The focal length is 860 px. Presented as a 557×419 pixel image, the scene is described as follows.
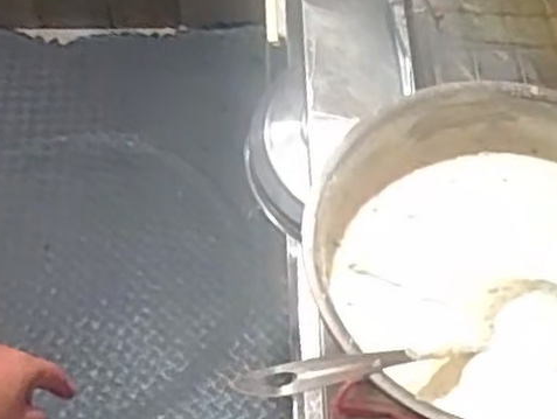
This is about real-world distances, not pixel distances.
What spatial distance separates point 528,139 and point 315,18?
0.261 meters

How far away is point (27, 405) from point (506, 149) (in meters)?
0.416

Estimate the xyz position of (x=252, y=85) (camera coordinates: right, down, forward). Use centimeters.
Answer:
(-5.2, -25.6, 179.2)

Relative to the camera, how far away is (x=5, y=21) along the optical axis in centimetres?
176.9

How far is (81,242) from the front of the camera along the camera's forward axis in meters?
1.550

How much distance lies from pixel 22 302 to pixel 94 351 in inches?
6.05

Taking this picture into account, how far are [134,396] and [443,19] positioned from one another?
2.848ft

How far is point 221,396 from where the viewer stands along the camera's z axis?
1.404 m

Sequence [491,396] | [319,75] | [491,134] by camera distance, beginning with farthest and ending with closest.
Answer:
[319,75] → [491,134] → [491,396]

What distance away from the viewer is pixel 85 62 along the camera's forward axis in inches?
69.99

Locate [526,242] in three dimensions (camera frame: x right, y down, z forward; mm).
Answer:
(182, 24, 622)

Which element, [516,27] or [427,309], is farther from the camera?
[516,27]

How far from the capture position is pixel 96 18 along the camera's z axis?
1743 mm

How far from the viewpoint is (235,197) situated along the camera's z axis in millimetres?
1572

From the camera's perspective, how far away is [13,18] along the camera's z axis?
175.8cm

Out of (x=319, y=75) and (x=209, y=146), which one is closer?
(x=319, y=75)

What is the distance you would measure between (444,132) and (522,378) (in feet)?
0.659

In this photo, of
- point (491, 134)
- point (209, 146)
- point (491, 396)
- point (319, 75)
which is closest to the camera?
point (491, 396)

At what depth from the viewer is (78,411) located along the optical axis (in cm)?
139.4

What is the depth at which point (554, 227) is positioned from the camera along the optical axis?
62.3 cm

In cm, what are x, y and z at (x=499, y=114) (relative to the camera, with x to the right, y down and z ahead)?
(17.1, -7.3, 66.1)

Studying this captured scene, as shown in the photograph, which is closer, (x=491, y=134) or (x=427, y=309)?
(x=427, y=309)

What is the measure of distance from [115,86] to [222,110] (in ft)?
0.718
